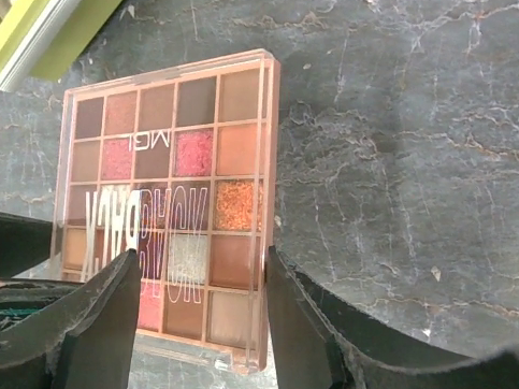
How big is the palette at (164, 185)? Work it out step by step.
True size ≈ 10.2 cm
Opposite edges: (157, 337), (170, 68)
Size in pixels = sqrt((170 - 157)^2 + (337 - 68)^2) = 269 px
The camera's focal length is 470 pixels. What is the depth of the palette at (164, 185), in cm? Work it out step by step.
Depth = focal length * true size / size in pixels = 470 * 10.2 / 269 = 17.8 cm
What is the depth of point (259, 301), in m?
0.15
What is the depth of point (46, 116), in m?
0.32
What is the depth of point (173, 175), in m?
0.17
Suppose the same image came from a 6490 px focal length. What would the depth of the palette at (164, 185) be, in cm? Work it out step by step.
Depth = focal length * true size / size in pixels = 6490 * 10.2 / 269 = 246.1 cm
